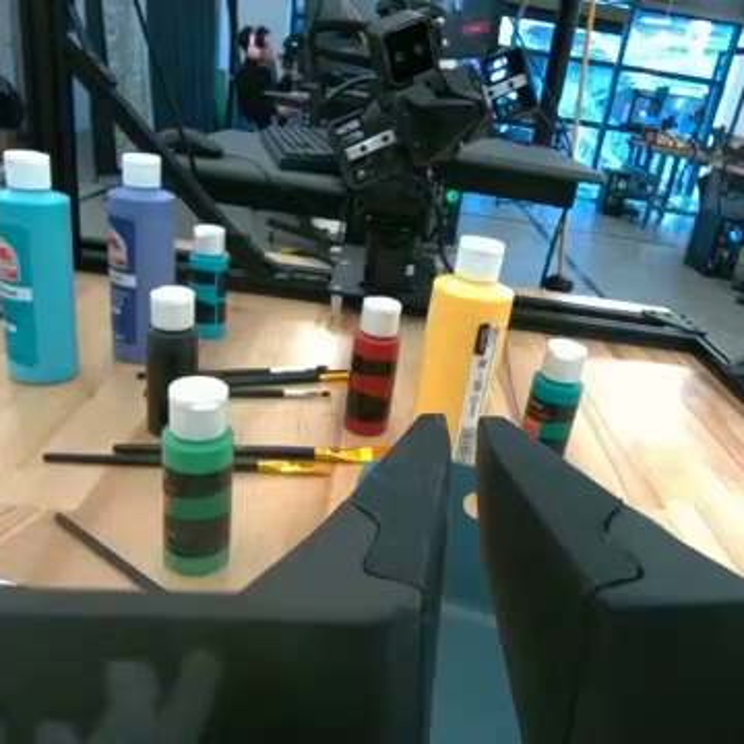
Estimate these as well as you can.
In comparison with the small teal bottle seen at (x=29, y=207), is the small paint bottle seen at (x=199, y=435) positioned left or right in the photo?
right
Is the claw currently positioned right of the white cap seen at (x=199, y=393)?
Yes.
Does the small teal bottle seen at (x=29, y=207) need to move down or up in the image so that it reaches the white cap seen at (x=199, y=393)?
down
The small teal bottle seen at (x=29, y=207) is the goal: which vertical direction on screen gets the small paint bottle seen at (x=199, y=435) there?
up
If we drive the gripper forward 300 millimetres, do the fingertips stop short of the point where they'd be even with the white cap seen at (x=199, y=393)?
No.
